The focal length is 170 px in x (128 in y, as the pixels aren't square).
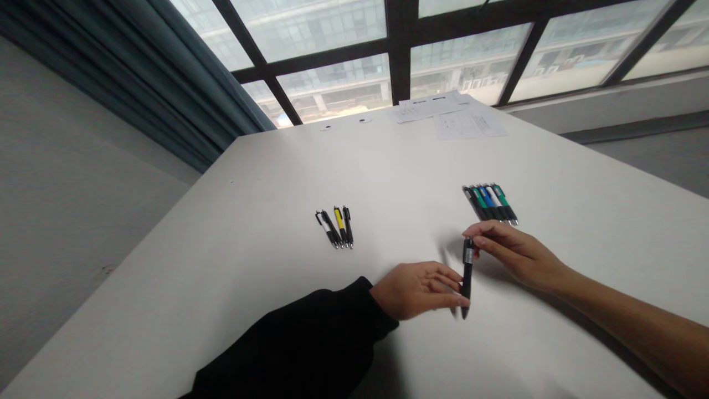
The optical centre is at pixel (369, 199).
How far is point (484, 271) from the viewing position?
279 mm

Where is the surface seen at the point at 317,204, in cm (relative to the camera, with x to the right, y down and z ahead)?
(-13.5, 1.9, 45.3)

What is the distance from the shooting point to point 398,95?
1.192 metres

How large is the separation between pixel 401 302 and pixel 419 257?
0.382 feet

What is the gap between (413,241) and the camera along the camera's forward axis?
33.5 centimetres

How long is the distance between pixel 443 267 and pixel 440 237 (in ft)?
0.314

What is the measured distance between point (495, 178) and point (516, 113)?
1.381m

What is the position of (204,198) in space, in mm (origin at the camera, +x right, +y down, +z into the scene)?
(-503, -3, 531)

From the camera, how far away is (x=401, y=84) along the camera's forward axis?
1.151 meters

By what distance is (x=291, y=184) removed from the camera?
55.9 cm

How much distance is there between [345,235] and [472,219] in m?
0.273

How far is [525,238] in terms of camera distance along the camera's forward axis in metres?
0.219

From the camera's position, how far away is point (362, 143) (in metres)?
0.697

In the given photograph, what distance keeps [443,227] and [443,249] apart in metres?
0.061

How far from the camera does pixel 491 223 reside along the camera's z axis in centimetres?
24.0

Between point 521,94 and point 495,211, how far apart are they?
2.011 metres

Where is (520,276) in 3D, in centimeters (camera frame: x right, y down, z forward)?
(18.5, 12.5, 21.1)

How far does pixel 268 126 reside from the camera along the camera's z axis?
1.149 meters
